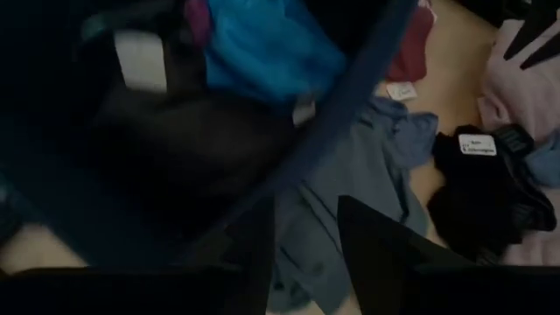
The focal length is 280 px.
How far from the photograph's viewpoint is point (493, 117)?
0.461m

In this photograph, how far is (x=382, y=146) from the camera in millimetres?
366

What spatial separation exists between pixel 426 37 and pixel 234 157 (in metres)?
0.427

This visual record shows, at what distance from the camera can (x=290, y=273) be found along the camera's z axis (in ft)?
0.970

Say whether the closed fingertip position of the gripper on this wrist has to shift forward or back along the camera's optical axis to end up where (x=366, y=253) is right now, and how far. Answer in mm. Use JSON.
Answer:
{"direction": "back", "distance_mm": 29}

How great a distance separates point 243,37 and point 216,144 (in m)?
0.108

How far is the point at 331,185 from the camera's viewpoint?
1.084 feet

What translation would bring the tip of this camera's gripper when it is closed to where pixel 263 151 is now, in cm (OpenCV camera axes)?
(-2.9, -2.8, 18.6)

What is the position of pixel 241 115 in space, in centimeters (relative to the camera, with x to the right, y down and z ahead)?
(-4.2, -4.7, 29.9)

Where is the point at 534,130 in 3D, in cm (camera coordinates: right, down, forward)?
(39.3, -4.6, 43.7)

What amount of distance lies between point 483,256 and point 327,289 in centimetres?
26.4

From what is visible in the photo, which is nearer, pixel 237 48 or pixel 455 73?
pixel 237 48

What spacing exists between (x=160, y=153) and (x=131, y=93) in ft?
0.197

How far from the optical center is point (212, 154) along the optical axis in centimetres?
28.0

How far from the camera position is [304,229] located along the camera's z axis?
319 mm

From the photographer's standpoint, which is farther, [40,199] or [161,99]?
[161,99]

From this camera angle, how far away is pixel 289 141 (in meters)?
0.311

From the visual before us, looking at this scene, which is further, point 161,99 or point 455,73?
point 455,73

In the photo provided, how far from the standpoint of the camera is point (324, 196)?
12.76 inches

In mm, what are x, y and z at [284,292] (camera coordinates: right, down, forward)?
(3, 161, 343)

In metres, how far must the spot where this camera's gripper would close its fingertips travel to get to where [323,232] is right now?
0.219

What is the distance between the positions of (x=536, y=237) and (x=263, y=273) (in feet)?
1.705

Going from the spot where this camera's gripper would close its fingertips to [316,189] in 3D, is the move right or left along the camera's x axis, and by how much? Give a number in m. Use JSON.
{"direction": "right", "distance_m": 0.029}

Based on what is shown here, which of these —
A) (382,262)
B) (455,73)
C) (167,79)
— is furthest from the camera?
(455,73)

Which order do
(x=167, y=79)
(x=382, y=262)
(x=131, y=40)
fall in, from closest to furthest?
1. (x=382, y=262)
2. (x=131, y=40)
3. (x=167, y=79)

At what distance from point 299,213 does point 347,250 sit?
0.237 m

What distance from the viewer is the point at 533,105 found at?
1.432 feet
